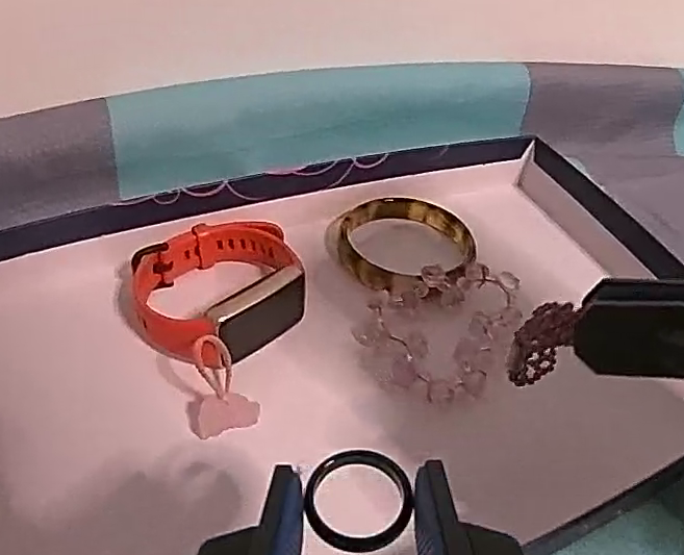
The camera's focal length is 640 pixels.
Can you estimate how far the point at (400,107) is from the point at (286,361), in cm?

About 18.4cm.

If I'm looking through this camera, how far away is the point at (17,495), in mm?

About 174mm.

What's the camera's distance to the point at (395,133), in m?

About 0.358m.

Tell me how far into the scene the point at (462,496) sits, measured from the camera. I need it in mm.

About 195mm.

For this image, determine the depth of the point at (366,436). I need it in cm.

About 20.8cm.

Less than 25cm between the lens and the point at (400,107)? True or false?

False.

